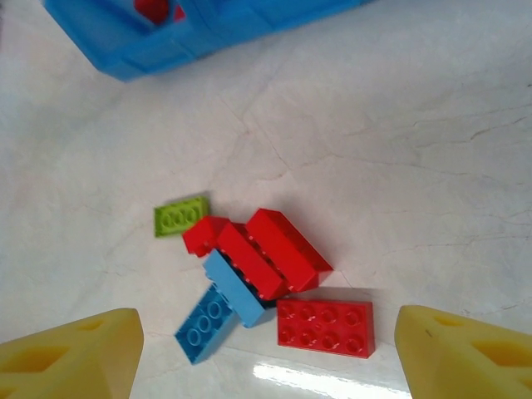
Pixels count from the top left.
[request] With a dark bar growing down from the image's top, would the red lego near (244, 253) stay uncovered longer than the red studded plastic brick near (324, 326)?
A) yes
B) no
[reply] B)
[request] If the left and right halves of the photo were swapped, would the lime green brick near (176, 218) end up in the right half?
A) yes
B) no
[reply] A)
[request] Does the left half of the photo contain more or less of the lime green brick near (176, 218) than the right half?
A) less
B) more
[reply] B)
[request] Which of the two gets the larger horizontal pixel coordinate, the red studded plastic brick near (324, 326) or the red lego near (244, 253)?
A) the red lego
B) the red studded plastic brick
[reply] B)
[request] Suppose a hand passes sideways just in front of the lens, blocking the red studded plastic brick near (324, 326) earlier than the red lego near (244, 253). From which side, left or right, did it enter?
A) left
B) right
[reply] B)
